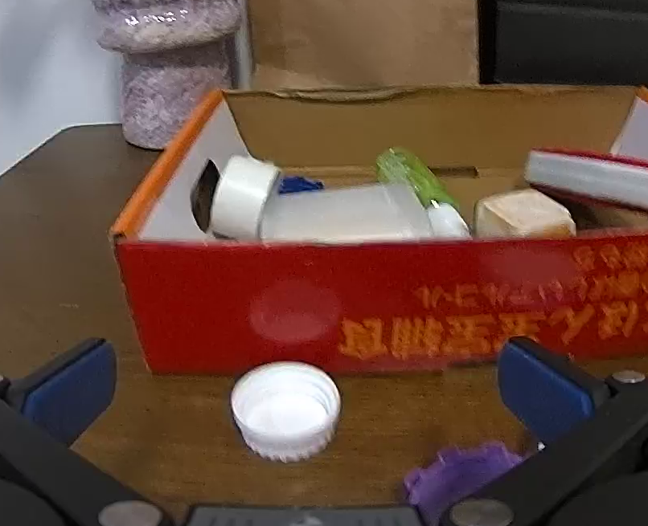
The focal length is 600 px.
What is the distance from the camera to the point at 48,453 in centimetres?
7.3

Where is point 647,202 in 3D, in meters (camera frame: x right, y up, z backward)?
(0.152, 0.025, -0.253)

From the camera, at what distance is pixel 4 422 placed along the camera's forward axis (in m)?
0.079

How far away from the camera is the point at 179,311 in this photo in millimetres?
237

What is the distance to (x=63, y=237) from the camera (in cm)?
37.9

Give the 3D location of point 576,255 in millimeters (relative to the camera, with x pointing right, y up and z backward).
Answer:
(97, 1, -218)

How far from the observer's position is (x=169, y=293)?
0.761ft

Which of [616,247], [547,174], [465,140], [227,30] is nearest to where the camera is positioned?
[616,247]

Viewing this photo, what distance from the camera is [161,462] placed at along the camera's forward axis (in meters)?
0.217

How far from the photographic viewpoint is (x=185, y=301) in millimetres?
235

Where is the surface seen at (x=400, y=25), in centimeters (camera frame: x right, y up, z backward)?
(6.5, 19.6, -46.9)

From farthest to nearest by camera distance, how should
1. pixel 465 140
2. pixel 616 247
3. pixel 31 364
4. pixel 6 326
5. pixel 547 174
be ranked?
pixel 465 140
pixel 547 174
pixel 6 326
pixel 31 364
pixel 616 247

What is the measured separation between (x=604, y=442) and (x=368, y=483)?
14.2 centimetres

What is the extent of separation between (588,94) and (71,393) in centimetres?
41.1

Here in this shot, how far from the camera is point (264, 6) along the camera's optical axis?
50.2cm

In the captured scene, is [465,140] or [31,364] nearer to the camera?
[31,364]

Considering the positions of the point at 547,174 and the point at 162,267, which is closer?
the point at 162,267

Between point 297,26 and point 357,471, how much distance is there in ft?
1.322

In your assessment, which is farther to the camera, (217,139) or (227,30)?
(227,30)

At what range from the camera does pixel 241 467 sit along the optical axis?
21.6 centimetres

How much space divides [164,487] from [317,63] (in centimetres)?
39.9

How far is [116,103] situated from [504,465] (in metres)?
0.565

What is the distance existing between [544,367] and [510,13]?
1.270 feet
